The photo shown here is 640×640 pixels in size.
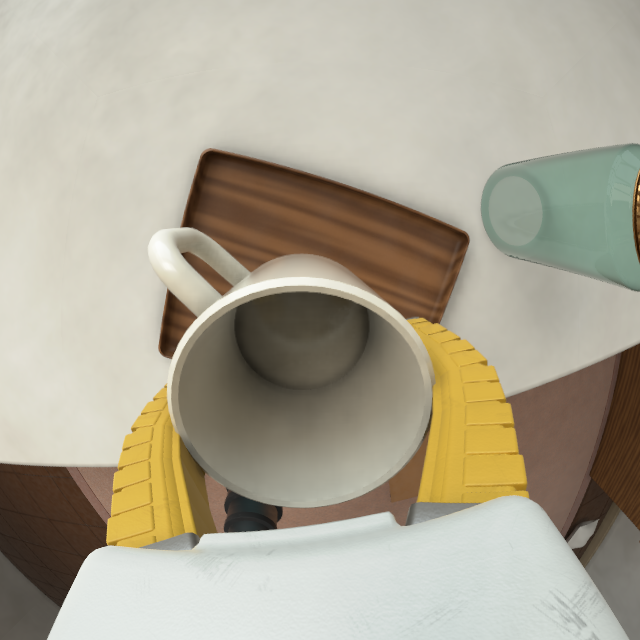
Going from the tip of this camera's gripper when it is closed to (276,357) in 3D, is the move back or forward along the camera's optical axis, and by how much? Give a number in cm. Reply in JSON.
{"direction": "forward", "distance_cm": 2.5}

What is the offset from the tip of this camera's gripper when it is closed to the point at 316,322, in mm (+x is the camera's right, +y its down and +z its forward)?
(4, -22, 20)

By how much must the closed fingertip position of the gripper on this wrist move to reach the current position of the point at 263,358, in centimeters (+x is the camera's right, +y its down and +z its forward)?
(-2.7, -0.1, 2.5)

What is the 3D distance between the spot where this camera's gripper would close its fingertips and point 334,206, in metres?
0.194

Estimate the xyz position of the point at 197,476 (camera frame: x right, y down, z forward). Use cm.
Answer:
(-4.3, 5.5, 10.1)

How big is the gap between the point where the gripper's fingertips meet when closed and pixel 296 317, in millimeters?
32

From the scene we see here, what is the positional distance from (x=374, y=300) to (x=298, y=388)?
12.0 centimetres

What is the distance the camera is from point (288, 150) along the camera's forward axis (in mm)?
291

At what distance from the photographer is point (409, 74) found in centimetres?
26.9

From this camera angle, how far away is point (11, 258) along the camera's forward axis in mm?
296

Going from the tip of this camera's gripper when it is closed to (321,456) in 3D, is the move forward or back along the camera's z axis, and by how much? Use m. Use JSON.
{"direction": "back", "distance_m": 0.027}

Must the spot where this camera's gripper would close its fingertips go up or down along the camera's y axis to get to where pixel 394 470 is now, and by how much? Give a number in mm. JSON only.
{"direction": "down", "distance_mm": 32}

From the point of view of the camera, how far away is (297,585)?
0.035 metres

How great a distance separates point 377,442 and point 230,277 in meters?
0.102

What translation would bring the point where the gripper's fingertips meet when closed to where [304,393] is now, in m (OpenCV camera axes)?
(-0.003, 0.021, 0.028)

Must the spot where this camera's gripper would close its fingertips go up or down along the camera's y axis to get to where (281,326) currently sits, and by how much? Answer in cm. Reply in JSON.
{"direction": "up", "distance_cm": 2.0}

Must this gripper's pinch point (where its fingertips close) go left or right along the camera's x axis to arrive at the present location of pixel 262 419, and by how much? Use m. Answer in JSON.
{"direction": "left", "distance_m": 0.023}

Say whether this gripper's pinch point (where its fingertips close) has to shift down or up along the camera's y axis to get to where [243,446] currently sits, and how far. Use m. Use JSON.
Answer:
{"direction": "down", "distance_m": 0.031}

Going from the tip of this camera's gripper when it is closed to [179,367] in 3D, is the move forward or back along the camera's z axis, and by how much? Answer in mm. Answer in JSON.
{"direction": "back", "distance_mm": 72}

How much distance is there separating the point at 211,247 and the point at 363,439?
0.112m
